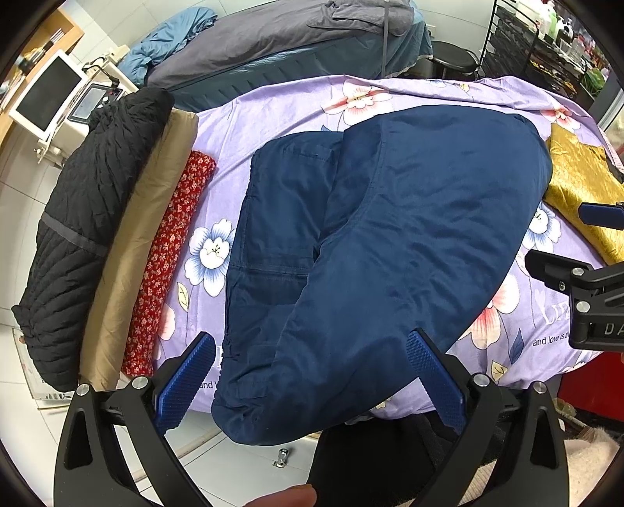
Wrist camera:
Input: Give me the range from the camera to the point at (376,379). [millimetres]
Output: Roughly 231 mm from the viewpoint.
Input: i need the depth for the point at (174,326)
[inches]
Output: It's 16.7 in away.
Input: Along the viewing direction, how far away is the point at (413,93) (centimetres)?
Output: About 44.2 cm.
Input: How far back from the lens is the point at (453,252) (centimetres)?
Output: 25.3 cm from the camera.
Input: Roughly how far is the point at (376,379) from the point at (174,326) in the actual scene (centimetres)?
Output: Just about 40.3 cm.
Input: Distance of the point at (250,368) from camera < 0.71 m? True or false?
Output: True
